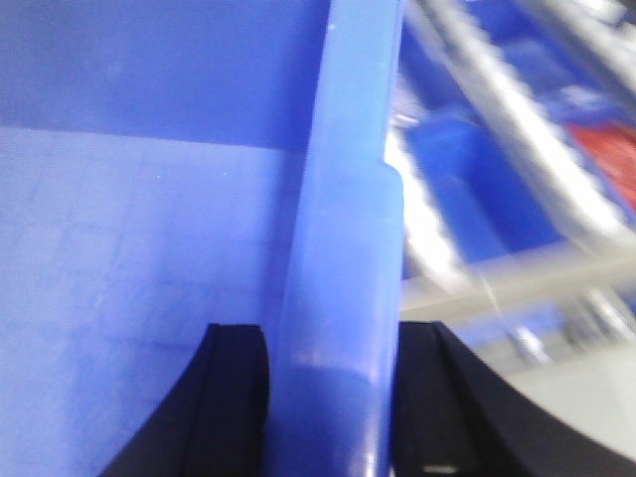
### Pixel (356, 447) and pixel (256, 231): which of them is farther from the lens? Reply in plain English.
Pixel (256, 231) sits farther back.

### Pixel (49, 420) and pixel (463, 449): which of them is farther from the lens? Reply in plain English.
Pixel (49, 420) sits farther back.

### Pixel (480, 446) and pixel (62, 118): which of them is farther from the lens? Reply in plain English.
Pixel (62, 118) sits farther back.

